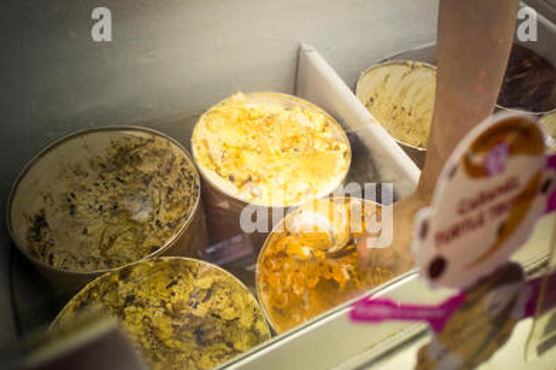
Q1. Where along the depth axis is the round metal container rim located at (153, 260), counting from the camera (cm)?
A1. approx. 62 cm

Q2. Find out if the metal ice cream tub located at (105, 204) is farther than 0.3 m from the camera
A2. yes

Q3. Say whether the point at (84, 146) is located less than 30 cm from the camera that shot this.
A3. no

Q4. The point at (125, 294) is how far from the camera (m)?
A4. approx. 0.60 m

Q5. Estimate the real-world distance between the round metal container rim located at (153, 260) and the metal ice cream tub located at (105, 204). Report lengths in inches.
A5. approx. 5 in

